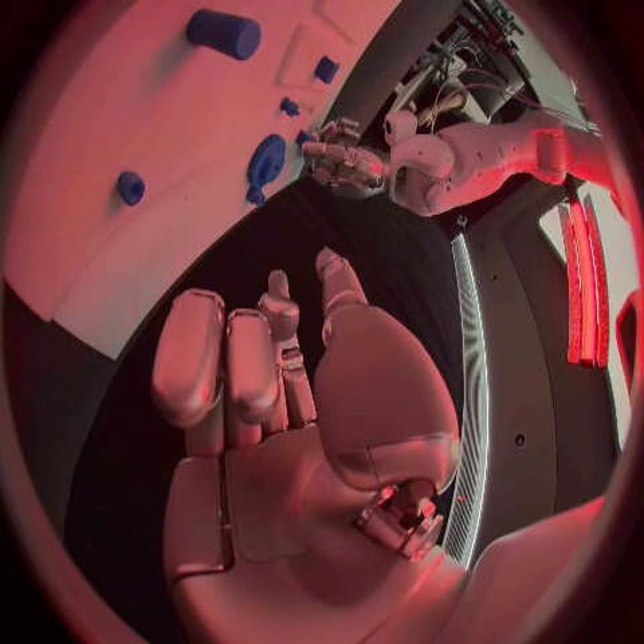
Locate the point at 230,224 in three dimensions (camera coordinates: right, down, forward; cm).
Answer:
(-11.7, -10.5, 21.4)

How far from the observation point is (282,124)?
0.16 meters

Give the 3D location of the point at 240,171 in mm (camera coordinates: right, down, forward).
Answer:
(-82, -130, 158)

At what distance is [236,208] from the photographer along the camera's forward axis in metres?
0.20

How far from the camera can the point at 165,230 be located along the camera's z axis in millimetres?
112

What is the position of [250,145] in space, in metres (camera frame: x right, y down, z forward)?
(-0.067, -0.142, 0.142)

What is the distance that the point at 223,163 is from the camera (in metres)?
0.13

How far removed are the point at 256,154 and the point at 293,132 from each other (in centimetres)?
7.2

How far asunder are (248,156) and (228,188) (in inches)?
1.38

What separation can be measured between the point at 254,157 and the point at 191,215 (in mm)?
84

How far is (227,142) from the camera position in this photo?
0.372 feet

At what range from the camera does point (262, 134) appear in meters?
0.14

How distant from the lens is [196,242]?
0.17 meters

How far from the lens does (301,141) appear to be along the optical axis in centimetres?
22.6

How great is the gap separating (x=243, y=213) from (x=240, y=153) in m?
0.10

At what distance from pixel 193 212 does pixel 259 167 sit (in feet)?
0.28

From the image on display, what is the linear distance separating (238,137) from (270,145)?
4.7 centimetres

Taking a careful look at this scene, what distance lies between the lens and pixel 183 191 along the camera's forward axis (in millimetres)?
106
